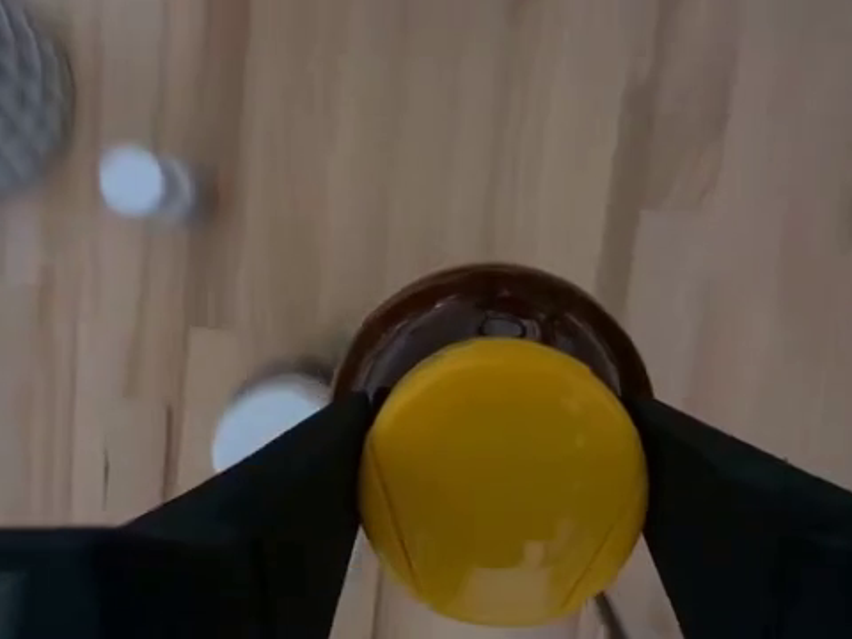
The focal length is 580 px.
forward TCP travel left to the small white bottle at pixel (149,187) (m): 0.199
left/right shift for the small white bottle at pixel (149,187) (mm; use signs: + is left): 163
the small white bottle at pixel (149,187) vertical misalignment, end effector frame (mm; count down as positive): -22
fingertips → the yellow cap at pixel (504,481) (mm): 22
